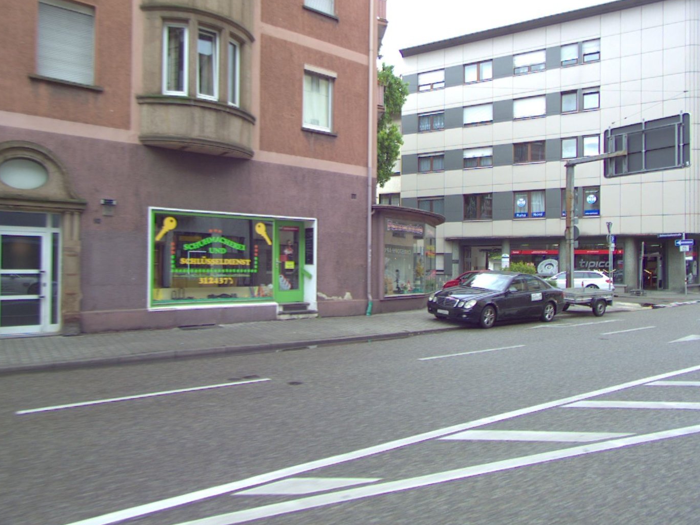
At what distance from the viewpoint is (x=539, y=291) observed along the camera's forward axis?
15.5 metres

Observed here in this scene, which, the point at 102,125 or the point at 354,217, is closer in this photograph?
the point at 102,125

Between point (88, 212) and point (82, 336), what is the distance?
99.7 inches

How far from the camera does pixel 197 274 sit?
46.6 ft

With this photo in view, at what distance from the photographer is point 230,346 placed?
971 centimetres

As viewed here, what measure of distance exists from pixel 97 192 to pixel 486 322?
10271 millimetres

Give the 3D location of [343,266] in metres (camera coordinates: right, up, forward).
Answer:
(-0.20, -0.11, 14.61)

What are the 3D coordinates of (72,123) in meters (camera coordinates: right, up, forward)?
(-5.78, 2.78, 10.05)

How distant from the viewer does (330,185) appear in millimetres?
14271

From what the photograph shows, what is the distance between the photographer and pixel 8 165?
9551 mm

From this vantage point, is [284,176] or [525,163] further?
[525,163]

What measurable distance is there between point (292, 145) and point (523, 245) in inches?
1057

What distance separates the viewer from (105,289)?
414 inches

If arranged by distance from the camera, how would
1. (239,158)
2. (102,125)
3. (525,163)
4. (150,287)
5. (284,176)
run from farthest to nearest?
(525,163)
(284,176)
(239,158)
(150,287)
(102,125)

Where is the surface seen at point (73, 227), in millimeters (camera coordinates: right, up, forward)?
(-5749, 690, 10061)

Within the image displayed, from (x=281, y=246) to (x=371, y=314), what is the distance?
3.41 m

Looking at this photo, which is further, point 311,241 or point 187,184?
point 311,241

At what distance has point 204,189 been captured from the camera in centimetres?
1191

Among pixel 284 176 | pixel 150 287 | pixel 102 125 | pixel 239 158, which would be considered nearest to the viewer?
pixel 102 125

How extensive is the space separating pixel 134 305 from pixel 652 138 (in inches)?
717

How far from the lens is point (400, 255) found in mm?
17765

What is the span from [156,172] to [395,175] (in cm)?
3361

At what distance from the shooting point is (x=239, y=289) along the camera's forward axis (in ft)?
43.1
